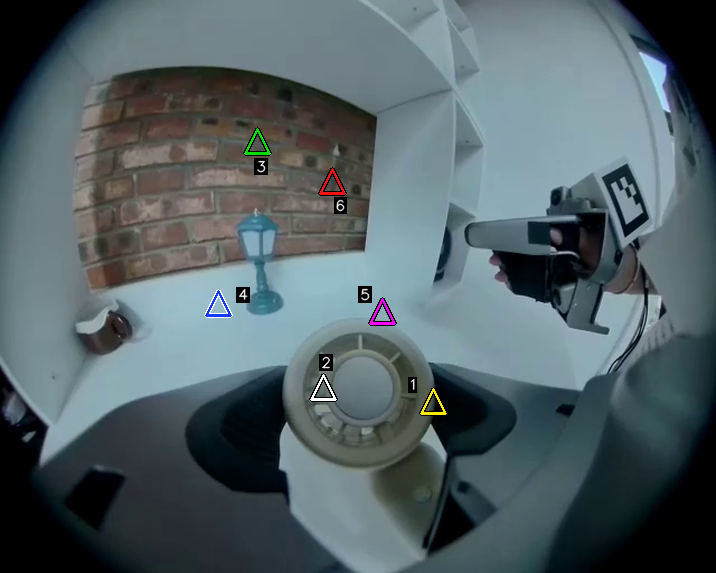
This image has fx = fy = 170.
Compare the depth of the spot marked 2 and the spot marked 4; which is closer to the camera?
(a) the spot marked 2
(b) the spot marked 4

(a) the spot marked 2

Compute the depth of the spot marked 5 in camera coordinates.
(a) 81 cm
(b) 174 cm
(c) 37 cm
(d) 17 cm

(c) 37 cm

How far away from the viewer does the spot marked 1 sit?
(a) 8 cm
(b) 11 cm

(a) 8 cm

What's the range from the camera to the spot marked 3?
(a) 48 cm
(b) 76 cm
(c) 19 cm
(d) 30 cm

(d) 30 cm

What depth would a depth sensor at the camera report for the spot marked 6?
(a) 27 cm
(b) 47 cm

(b) 47 cm

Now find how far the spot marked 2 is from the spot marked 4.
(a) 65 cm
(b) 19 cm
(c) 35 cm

(c) 35 cm

